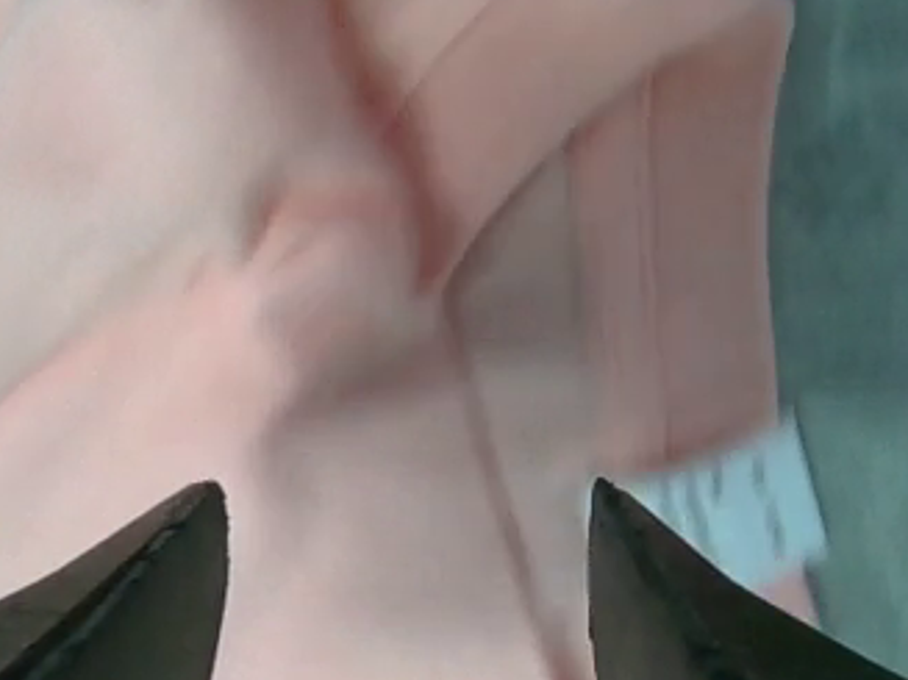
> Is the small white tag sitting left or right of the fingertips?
Right.
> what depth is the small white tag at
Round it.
17 centimetres.
